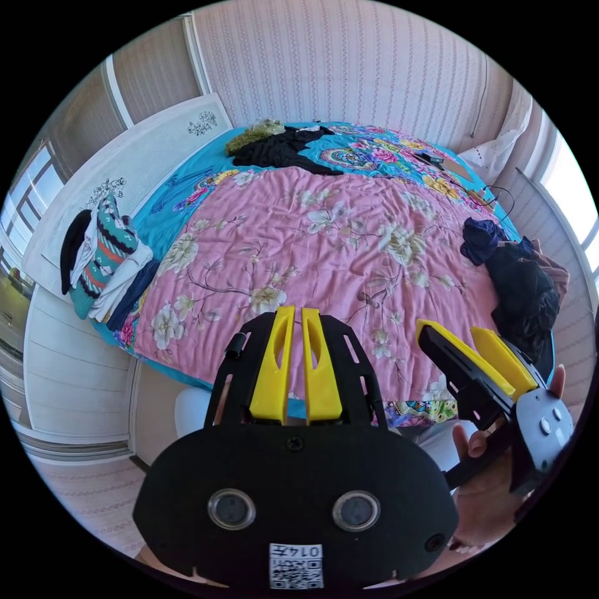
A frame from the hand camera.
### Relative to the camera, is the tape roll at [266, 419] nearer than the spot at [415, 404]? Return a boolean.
No tape roll in view, so I can't say.

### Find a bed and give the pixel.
[324, 249]

